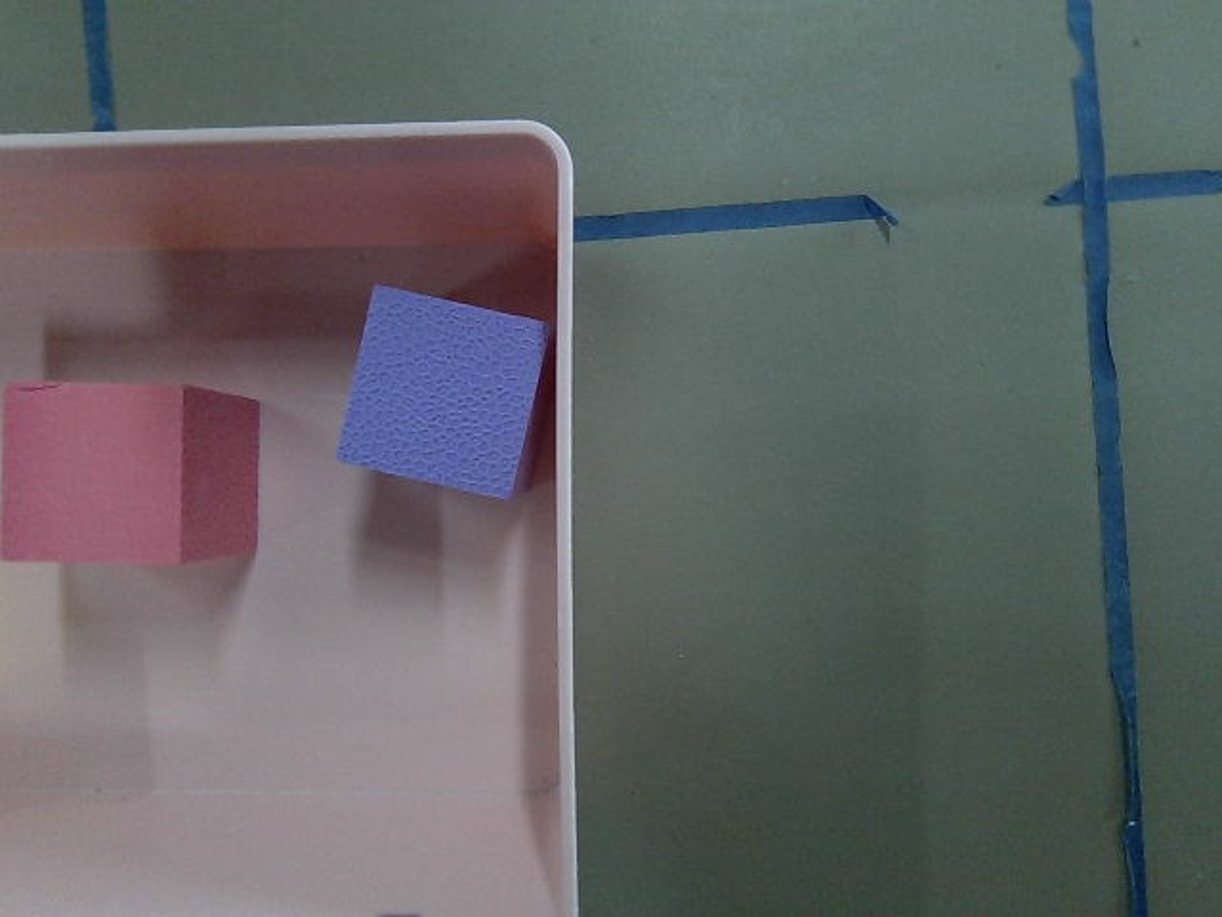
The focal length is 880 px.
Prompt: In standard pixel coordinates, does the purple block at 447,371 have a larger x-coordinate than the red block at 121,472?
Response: yes

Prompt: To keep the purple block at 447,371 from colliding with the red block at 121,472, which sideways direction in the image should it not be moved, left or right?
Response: left

